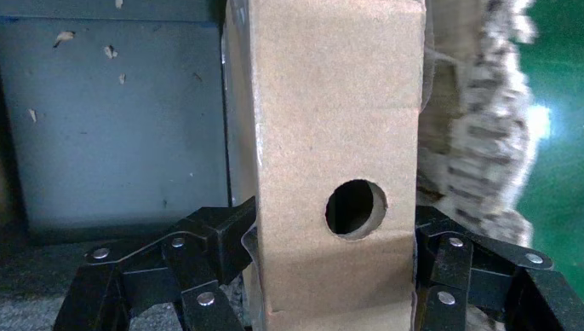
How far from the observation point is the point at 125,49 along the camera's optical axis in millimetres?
293

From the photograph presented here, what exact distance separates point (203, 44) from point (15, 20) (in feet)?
0.431

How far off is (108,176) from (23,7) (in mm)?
133

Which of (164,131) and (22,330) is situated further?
(164,131)

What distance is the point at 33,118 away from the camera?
0.949 ft

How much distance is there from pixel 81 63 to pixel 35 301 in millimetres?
173

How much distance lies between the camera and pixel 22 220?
0.306 meters

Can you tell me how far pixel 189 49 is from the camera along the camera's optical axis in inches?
11.92

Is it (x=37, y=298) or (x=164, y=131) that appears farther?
(x=164, y=131)

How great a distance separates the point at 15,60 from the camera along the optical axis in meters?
0.279

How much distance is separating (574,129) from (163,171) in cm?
41.4

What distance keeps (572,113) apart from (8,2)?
19.93 inches

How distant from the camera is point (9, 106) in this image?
0.285m

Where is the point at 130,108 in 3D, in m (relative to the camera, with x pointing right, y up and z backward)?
(-0.130, 0.045, -0.303)

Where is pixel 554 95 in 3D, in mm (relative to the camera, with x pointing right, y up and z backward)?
(266, 71, -370)

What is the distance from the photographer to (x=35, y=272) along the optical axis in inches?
10.25

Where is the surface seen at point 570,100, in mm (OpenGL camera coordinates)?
(287, 67, -375)

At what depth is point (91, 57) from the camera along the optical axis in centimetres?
28.9

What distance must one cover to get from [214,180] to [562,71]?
0.357m

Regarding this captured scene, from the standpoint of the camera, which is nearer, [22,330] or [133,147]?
[22,330]

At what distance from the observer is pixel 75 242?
0.316m
